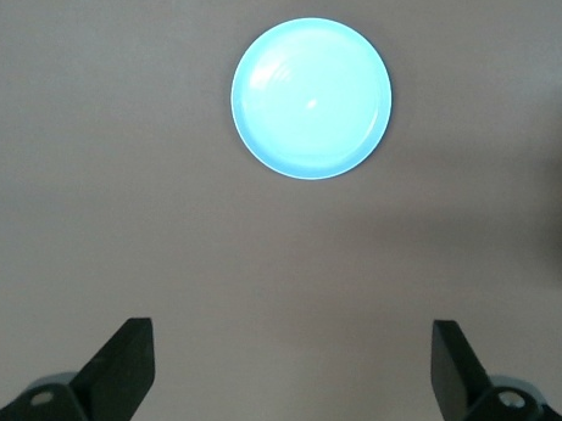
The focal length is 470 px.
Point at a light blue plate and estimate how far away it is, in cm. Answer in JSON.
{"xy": [311, 100], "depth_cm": 55.8}
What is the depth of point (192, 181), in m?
0.580
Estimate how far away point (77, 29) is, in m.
0.556
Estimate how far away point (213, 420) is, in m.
0.624
